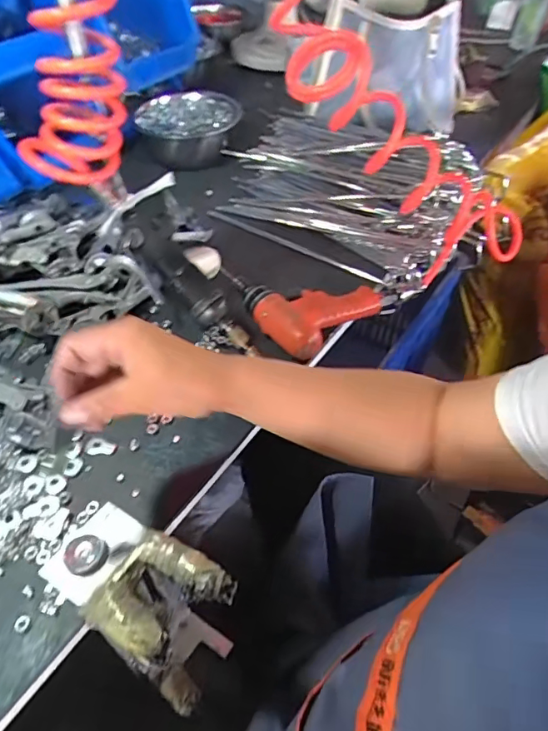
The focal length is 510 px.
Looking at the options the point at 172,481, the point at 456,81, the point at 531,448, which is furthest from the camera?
the point at 456,81

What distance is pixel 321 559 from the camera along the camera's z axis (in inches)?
20.79

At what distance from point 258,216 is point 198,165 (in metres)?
0.181

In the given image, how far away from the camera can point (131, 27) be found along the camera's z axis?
41.07 inches

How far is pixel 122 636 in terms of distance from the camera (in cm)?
34.5

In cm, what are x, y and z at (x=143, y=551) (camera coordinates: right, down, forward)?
(-9.9, 14.1, 38.6)

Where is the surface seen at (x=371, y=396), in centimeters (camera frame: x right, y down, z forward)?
(7.9, 2.5, 41.3)

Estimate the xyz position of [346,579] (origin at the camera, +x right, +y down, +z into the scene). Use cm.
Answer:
(7.4, 21.9, 52.4)

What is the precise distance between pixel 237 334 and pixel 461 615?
0.346m

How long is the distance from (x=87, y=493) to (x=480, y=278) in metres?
0.920

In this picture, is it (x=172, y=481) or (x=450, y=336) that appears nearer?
(x=172, y=481)

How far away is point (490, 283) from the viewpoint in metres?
1.080

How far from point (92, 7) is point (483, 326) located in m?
0.997

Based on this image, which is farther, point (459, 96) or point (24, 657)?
point (459, 96)

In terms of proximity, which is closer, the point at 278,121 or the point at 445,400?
the point at 445,400

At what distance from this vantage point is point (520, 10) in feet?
4.072

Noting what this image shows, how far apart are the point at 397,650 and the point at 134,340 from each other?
10.12 inches

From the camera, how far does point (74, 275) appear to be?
59.2 cm

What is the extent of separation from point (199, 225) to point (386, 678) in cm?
61.2

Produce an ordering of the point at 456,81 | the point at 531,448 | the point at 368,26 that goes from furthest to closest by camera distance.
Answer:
1. the point at 456,81
2. the point at 368,26
3. the point at 531,448

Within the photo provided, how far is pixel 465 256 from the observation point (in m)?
0.716

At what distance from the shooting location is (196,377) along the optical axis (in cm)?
35.4

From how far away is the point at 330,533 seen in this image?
0.554 m
